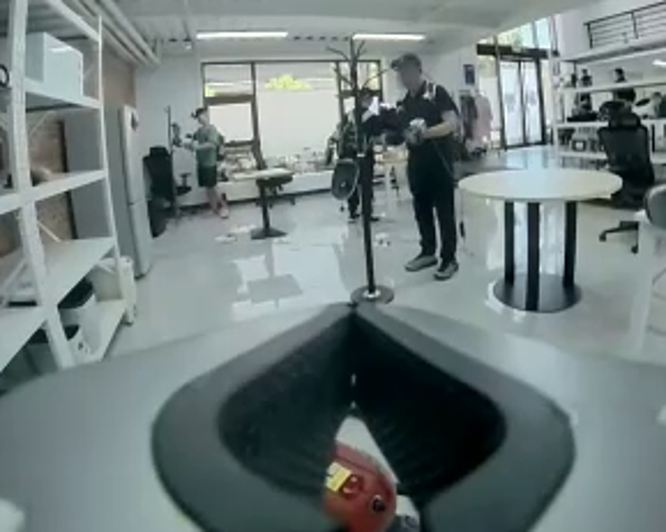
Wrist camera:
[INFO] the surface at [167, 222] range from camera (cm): 483.8
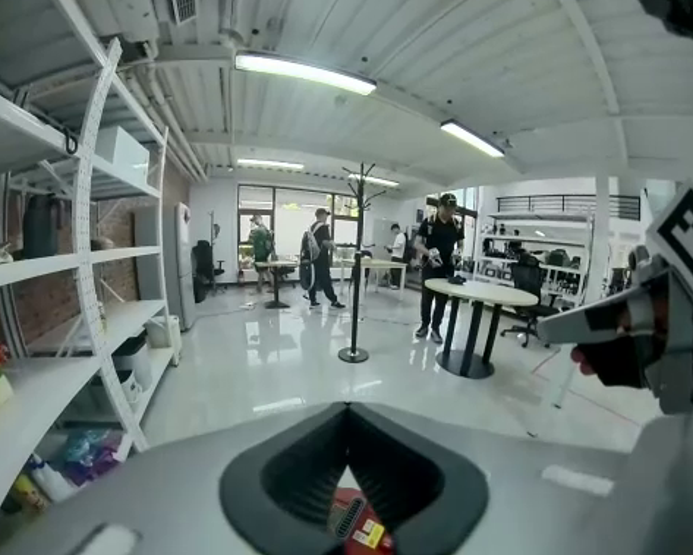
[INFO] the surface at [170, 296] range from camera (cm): 204.6
